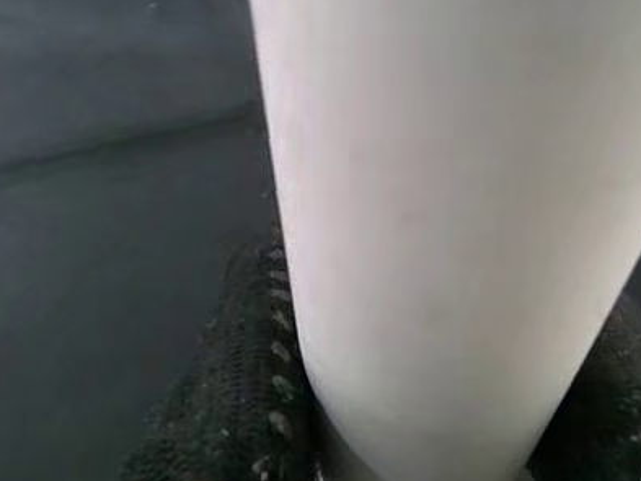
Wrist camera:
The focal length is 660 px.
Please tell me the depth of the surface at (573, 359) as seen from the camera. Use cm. About 6.1 centimeters
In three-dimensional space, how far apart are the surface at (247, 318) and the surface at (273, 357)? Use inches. About 0.2 inches
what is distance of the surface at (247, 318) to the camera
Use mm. About 72 millimeters
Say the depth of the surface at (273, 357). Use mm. About 69 millimeters
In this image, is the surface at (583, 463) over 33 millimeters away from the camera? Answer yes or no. Yes
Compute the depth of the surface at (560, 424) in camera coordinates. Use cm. About 6.7 centimeters
